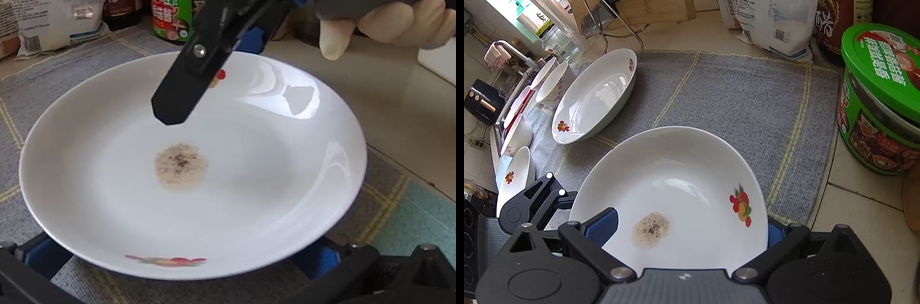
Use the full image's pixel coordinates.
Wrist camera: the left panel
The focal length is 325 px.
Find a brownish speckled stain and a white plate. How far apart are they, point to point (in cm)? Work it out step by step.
Brownish speckled stain: pixel (181, 165), depth ~ 17.9 cm
White plate: pixel (250, 184), depth ~ 16.7 cm
Difference across the image ~ 3.8 cm
Depth difference = 17.9 - 16.7 = 1.2 cm
Distance = sqrt(difference across the image**2 + depth difference**2) = sqrt(3.8**2 + 1.2**2) = 4.0 cm
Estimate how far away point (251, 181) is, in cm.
16.8
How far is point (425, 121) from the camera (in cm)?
22.4
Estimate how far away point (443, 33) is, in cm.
12.7
